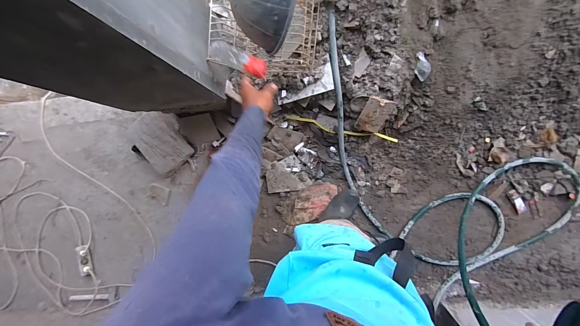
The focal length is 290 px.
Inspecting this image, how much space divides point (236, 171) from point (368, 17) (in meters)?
0.757

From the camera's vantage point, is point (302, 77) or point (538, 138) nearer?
point (302, 77)

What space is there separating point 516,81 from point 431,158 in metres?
0.421

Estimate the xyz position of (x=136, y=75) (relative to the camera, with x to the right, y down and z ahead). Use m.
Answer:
(-0.419, -0.240, 0.791)

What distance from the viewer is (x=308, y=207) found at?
1.423 meters

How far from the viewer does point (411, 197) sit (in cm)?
136.4

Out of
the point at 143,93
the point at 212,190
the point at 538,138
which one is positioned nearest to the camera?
the point at 212,190

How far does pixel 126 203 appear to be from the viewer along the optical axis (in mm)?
1579

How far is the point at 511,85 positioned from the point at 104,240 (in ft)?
6.921

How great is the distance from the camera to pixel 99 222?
1598 mm

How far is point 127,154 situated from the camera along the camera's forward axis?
1574 millimetres

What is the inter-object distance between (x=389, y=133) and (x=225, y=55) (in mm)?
762

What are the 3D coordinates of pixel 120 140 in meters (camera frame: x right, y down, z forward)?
(-0.918, -0.121, 1.572)

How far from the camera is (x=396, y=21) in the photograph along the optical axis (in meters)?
0.923

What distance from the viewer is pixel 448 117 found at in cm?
119.5

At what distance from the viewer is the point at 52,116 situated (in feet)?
5.518

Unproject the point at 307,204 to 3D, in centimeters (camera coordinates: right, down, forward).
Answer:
(8.6, 20.5, 142.0)

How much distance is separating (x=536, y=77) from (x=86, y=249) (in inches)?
89.15

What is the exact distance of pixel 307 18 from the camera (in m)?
0.929

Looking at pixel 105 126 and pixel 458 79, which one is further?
pixel 105 126

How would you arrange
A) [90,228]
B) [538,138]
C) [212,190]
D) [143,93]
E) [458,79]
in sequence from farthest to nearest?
[90,228] > [538,138] > [458,79] > [143,93] > [212,190]

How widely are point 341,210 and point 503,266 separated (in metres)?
0.771

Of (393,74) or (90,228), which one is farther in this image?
(90,228)
